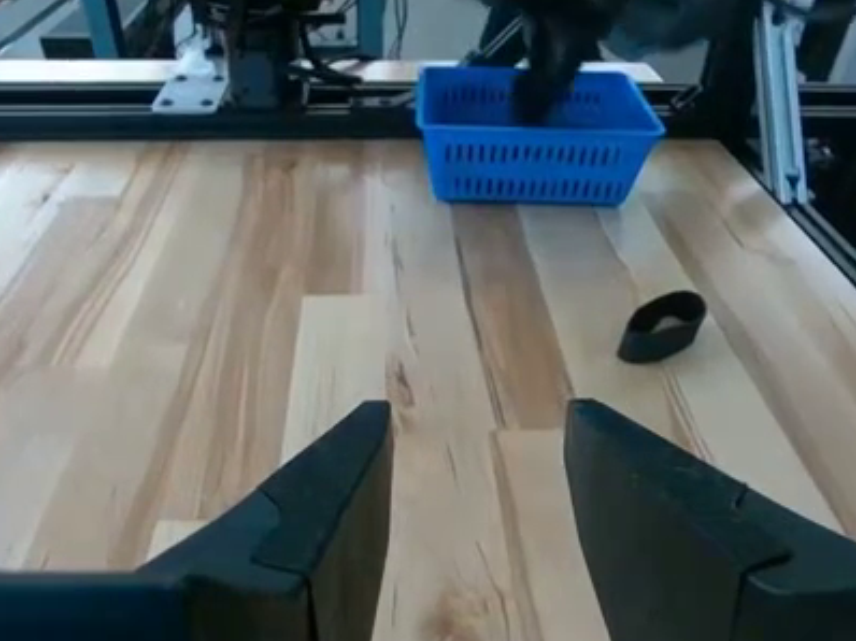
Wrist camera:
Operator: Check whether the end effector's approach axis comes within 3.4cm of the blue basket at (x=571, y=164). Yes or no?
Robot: No
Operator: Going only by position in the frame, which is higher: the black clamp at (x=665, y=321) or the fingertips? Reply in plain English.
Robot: In the frame, the black clamp at (x=665, y=321) appears higher than the fingertips.
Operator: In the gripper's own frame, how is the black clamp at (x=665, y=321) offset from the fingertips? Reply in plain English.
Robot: You'd move 11.3cm right, 7.0cm down and 23.8cm forward.
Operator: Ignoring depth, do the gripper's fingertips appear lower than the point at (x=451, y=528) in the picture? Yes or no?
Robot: No.
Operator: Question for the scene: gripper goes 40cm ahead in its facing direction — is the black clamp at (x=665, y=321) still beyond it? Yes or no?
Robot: No
